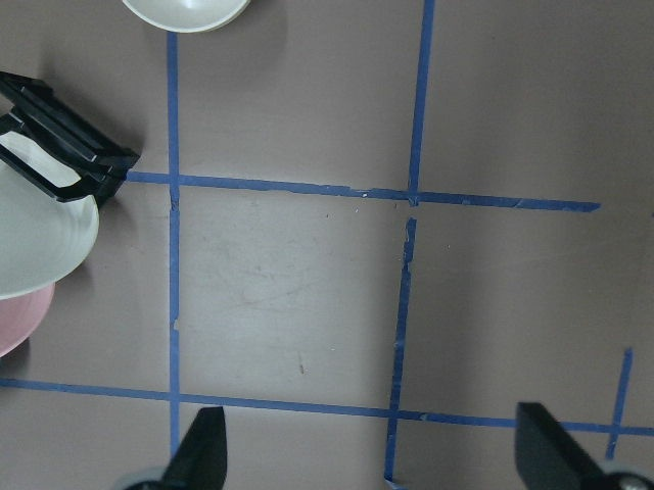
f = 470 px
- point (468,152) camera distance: 18.2 inches
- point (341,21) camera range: 17.4 inches
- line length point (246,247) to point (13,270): 8.1 inches
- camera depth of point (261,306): 19.7 inches
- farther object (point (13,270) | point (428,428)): Point (428,428)
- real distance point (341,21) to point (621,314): 16.1 inches
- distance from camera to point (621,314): 19.2 inches
